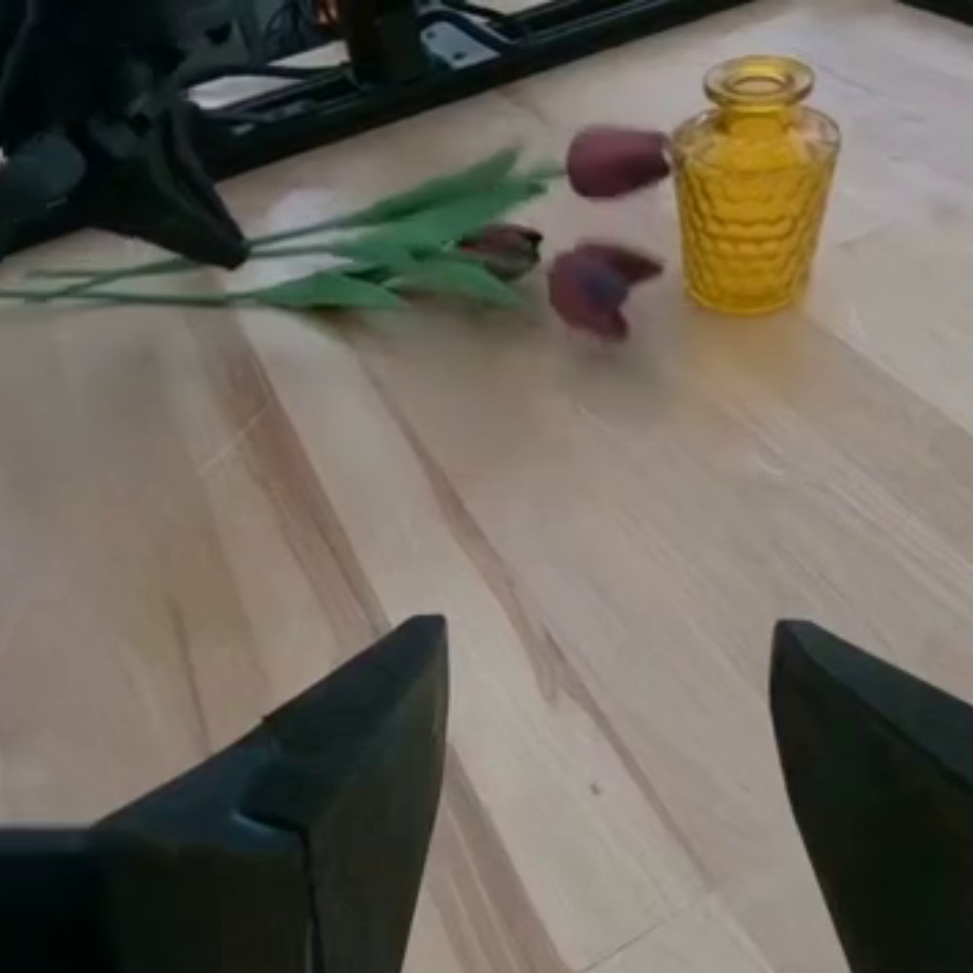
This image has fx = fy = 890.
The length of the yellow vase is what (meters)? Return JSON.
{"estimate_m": 0.109}
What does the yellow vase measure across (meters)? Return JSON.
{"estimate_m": 0.066}
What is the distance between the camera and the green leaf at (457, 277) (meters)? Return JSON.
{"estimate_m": 0.452}
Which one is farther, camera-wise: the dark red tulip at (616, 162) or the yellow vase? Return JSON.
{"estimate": "dark red tulip"}
